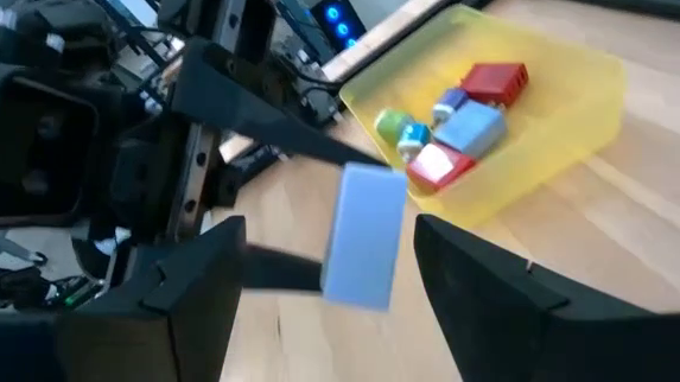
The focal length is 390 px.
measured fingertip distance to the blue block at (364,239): 0.016 m
